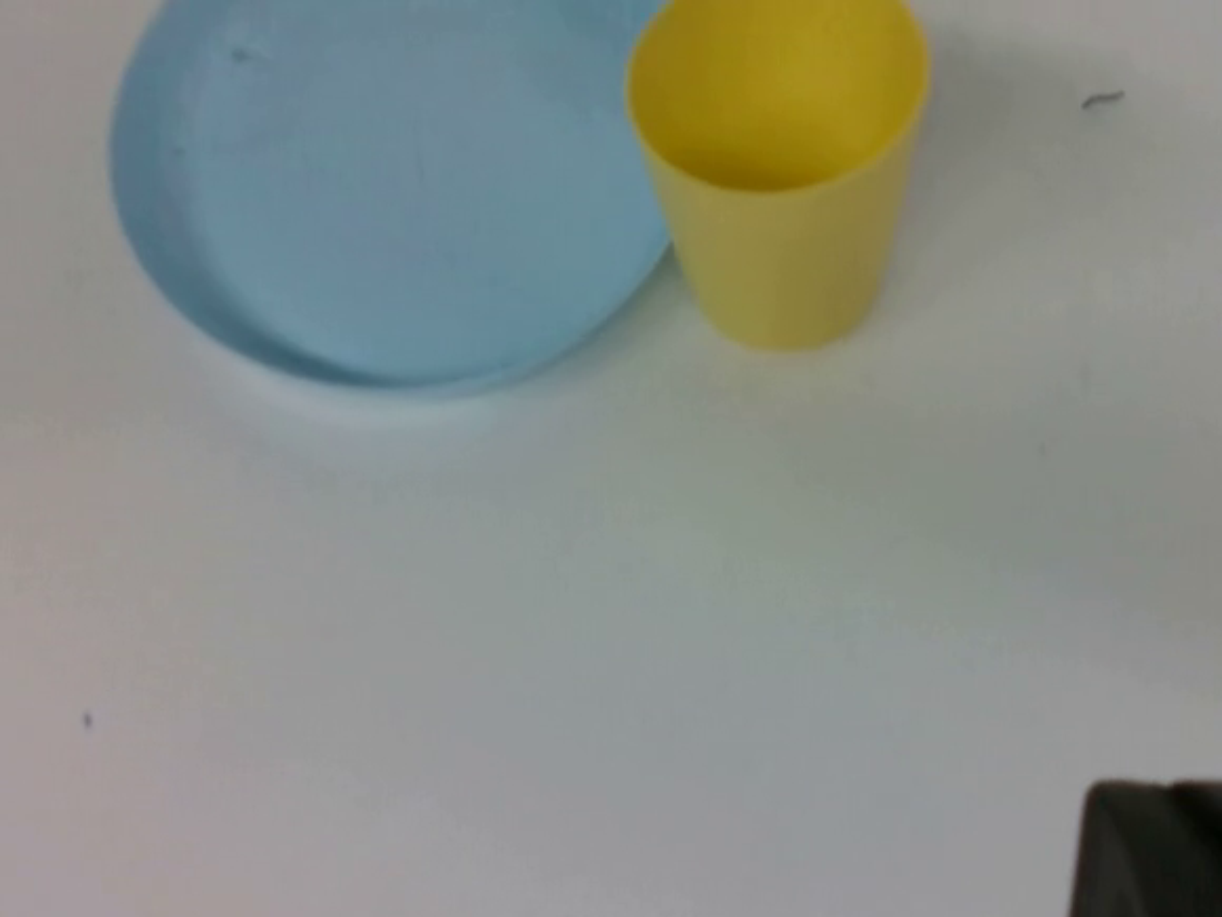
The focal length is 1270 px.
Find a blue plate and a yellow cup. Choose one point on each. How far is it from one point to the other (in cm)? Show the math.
Blue plate: pixel (380, 201), depth ≈ 43.0 cm
Yellow cup: pixel (778, 165), depth ≈ 39.2 cm
Gap across the image ≈ 13.0 cm
Depth gap = 43.0 - 39.2 = 3.8 cm
Straight-line distance = √(gap across the image² + depth gap²) = √(13.0² + 3.8²) = 13.5 cm
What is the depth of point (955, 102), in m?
0.42
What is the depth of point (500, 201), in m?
0.42
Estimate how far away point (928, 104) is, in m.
0.42
